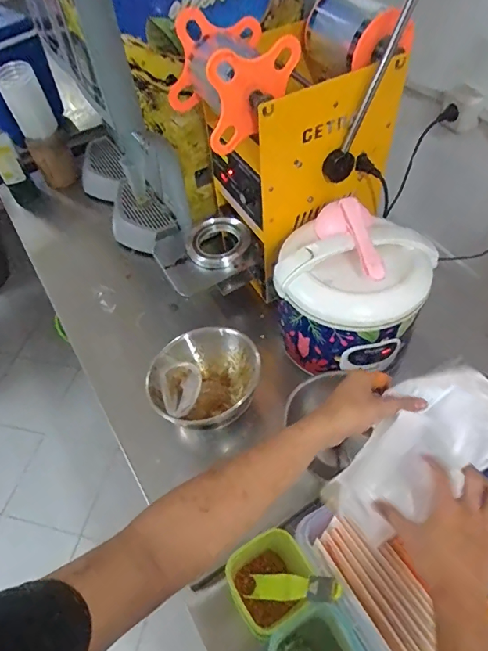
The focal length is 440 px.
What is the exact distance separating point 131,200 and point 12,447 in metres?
1.16

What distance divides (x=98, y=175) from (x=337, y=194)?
0.71m

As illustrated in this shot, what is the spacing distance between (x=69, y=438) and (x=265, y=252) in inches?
50.47

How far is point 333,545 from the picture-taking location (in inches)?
22.88

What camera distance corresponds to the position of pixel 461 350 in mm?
1130

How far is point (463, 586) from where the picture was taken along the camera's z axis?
43.0 centimetres

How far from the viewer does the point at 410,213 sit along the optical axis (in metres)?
1.14

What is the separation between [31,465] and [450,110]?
175.8 cm

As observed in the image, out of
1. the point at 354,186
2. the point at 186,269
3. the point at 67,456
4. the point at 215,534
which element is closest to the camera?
the point at 215,534

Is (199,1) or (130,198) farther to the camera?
(130,198)

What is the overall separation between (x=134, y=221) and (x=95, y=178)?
227 millimetres

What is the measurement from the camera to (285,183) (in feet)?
2.45

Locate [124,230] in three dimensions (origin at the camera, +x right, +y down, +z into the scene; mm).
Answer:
(-294, -234, 1093)

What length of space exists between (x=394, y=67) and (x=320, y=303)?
376 mm

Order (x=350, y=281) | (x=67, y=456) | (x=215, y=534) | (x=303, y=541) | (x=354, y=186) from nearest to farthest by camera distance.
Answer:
(x=215, y=534)
(x=303, y=541)
(x=350, y=281)
(x=354, y=186)
(x=67, y=456)

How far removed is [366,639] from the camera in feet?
1.73

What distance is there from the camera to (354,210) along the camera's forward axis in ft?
2.32

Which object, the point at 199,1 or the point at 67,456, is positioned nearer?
the point at 199,1

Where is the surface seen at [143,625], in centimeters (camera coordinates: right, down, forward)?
(-28.6, 85.2, 126.2)

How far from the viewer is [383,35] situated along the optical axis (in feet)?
2.18

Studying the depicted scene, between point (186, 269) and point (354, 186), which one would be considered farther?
point (186, 269)

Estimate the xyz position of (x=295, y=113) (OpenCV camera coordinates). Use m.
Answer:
(0.076, -0.313, 0.658)

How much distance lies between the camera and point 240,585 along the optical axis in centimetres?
66.3
